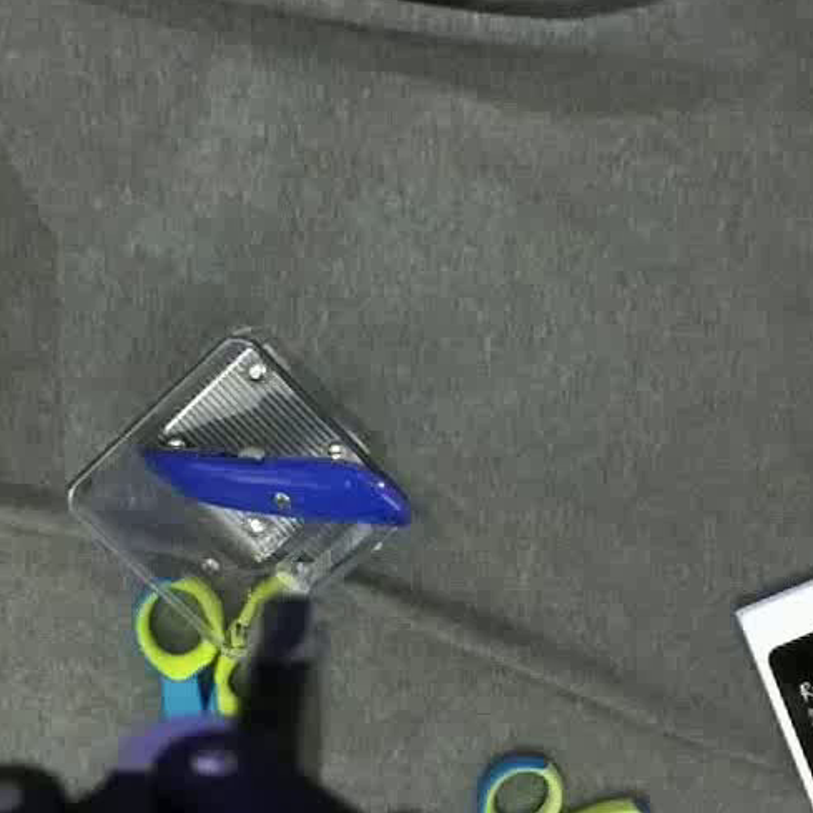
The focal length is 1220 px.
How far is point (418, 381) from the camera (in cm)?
54.0
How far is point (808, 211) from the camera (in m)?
0.514
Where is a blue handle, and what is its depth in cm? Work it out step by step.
Position in the image: (300, 487)
Edges: (151, 470), (406, 499)
Size in pixels = √((406 - 151)² + (499 - 470)²) = 257 px
Real size ≈ 11.2 cm
Distance = focal length · real size / size in pixels = 1220 · 11.2 / 257 = 53.2 cm
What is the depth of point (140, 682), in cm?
58.9
